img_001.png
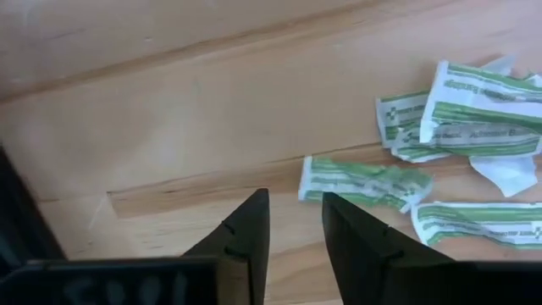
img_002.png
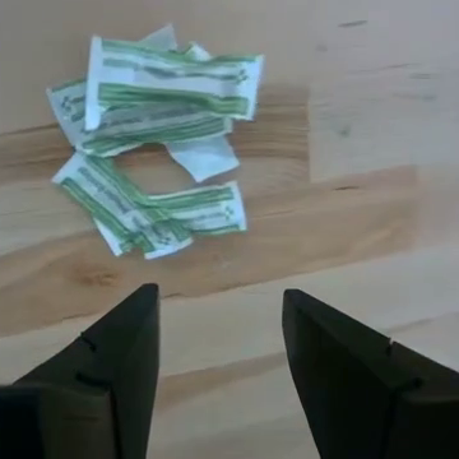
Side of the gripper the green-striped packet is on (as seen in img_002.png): left
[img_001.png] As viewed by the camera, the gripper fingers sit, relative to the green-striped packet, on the left.
